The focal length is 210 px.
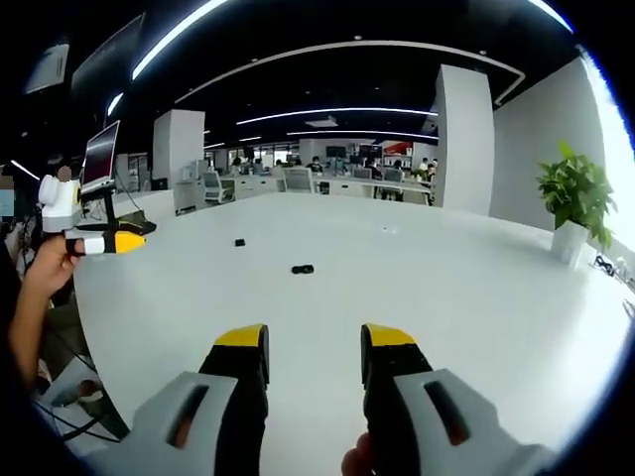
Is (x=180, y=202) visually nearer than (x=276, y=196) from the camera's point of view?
No

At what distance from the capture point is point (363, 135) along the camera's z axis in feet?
15.846

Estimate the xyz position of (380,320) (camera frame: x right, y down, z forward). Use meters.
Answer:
(0.070, 0.092, 0.208)

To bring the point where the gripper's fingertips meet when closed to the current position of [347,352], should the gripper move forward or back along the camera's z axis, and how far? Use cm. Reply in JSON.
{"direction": "forward", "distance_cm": 4.1}

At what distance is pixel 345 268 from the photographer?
326mm

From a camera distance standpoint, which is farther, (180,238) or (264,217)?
(264,217)

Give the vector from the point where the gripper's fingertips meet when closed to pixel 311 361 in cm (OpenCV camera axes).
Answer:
(-1.6, 5.2, 3.0)

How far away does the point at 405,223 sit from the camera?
599mm

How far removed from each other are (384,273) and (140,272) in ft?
1.374

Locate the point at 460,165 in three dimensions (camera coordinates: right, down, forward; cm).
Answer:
(170.8, -84.4, 195.0)

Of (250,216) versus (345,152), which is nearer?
(250,216)

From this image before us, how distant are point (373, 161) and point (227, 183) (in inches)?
126.46

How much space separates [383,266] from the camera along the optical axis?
1.096 feet

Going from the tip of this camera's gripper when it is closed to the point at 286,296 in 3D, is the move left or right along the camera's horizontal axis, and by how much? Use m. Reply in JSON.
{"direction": "left", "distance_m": 0.049}

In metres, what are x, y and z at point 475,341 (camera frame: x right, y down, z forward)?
(0.170, 0.112, 0.154)

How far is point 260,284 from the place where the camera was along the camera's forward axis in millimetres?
277

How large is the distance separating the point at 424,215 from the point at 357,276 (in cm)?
55.9

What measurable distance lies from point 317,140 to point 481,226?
198.91 inches

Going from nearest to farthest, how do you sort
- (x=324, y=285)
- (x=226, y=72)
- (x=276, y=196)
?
(x=324, y=285)
(x=276, y=196)
(x=226, y=72)

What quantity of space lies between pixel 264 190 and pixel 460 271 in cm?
276.3

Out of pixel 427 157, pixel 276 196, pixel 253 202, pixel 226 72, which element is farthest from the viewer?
pixel 427 157

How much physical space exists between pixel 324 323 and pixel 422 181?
4841mm

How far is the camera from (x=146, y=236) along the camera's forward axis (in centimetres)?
44.4

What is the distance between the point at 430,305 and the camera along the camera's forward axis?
0.742ft

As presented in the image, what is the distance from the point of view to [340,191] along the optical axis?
2436 mm

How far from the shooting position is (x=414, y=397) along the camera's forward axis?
0.046m

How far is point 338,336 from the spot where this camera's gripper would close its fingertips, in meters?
0.074
